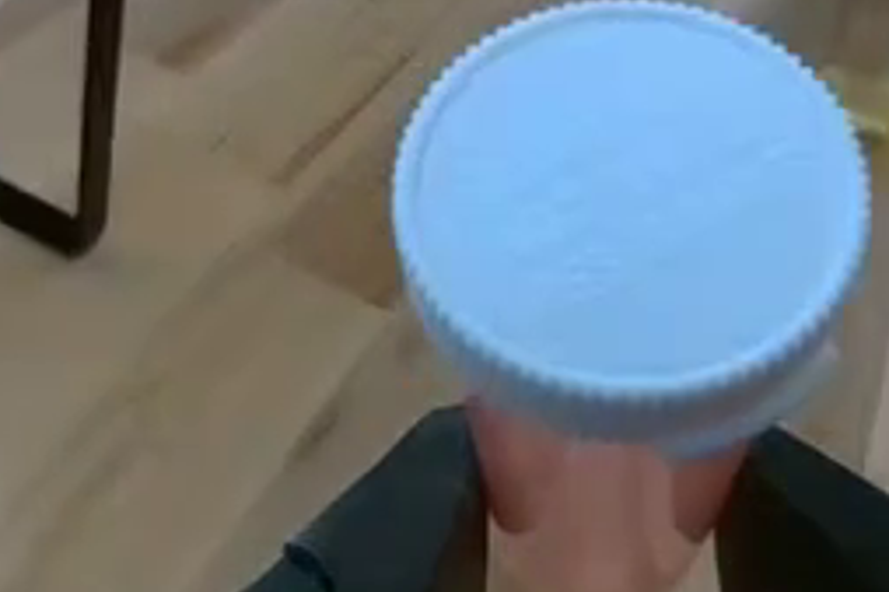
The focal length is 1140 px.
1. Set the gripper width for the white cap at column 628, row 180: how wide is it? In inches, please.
about 1 inch
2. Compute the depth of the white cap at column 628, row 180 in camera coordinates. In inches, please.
about 3 inches
